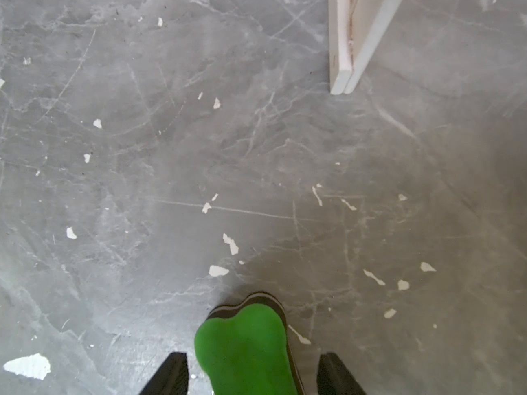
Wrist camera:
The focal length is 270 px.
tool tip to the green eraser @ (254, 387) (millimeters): 22
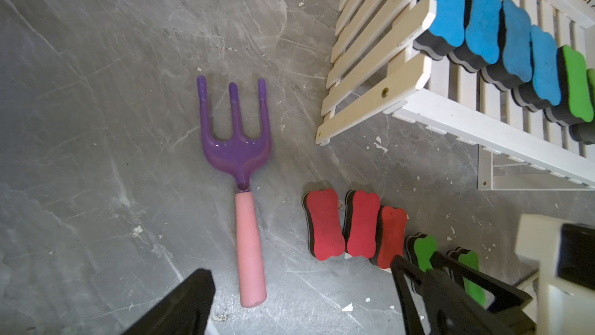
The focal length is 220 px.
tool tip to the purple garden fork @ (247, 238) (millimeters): 145
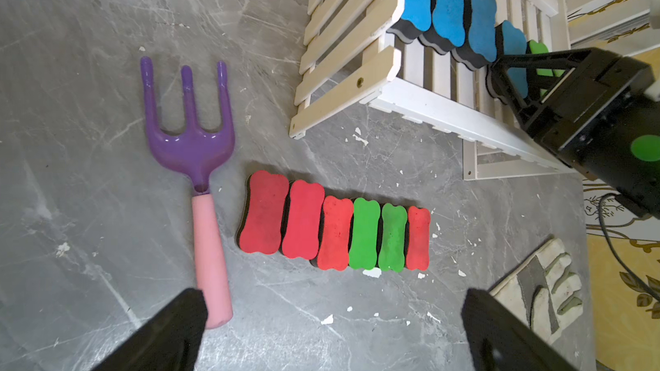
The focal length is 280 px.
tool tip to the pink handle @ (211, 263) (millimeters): 174
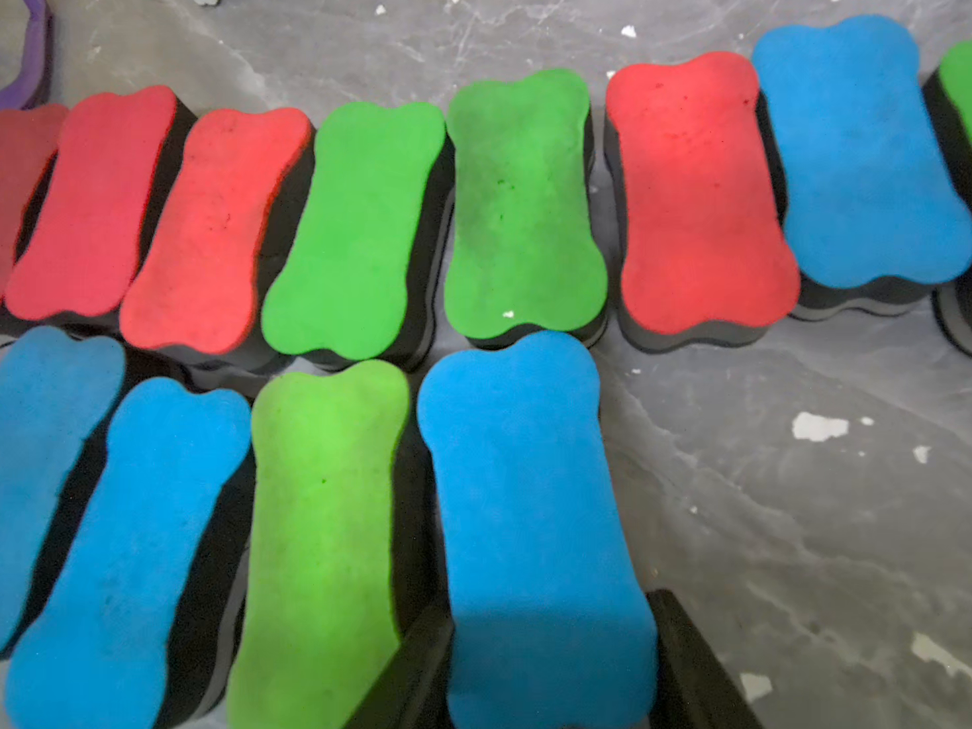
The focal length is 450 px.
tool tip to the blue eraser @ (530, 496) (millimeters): 27
